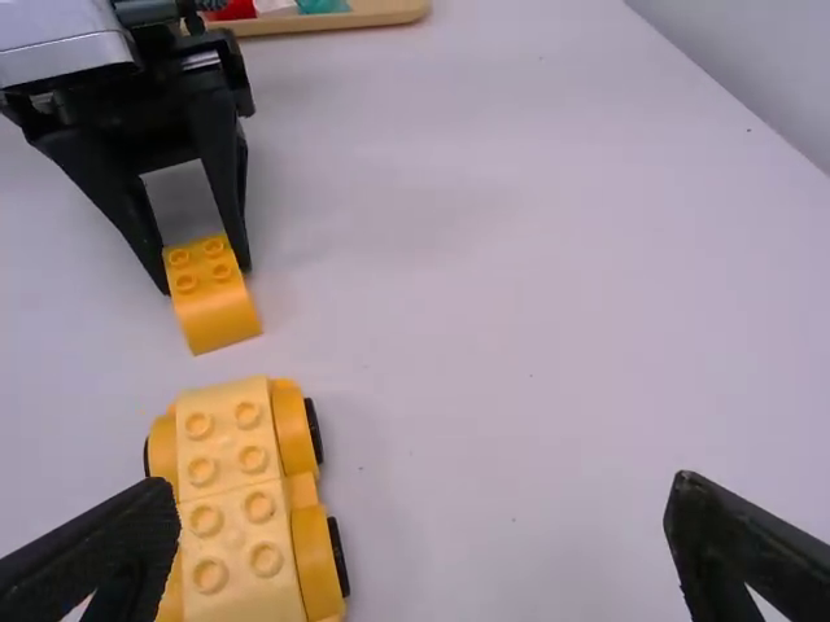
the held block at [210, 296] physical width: 3.2 cm
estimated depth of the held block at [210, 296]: 22.8 cm
